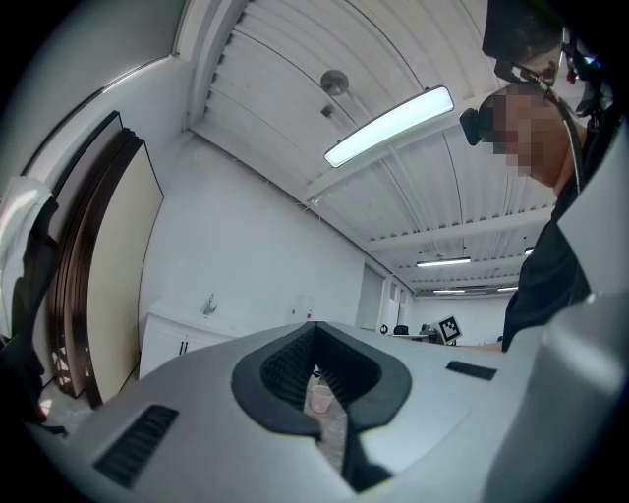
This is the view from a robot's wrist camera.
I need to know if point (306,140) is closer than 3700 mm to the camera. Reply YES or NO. YES.
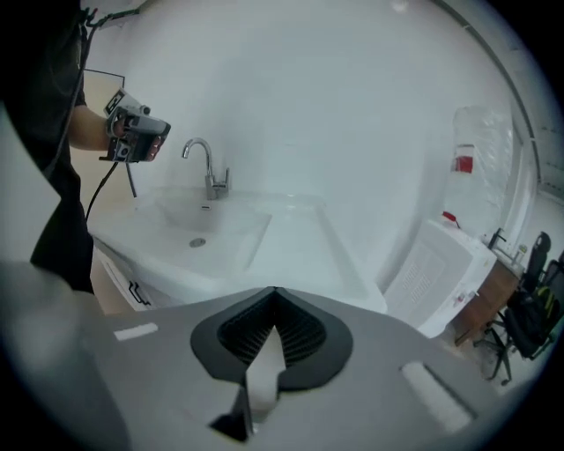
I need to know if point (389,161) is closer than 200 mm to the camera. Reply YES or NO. NO.
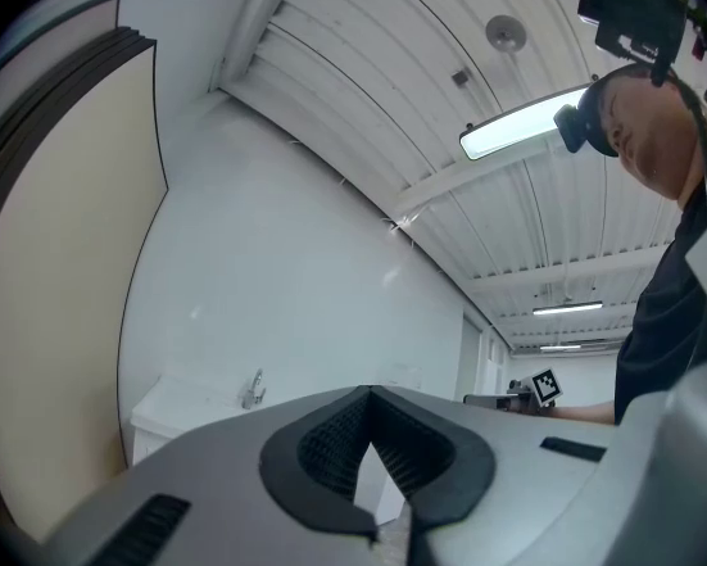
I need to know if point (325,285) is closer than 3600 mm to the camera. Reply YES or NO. YES.
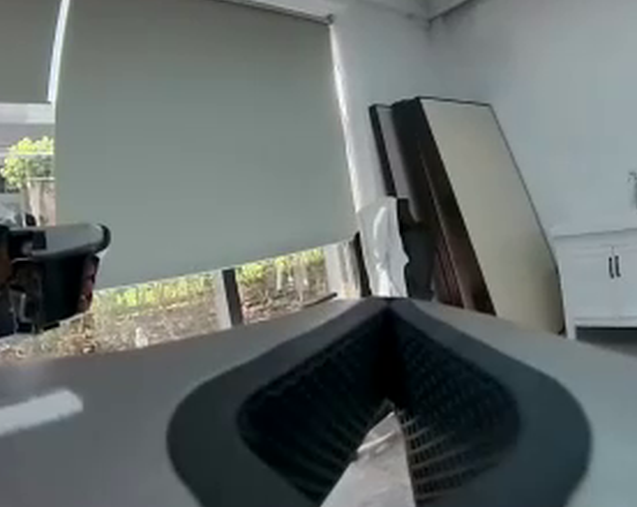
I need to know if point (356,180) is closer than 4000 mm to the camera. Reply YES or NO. YES.
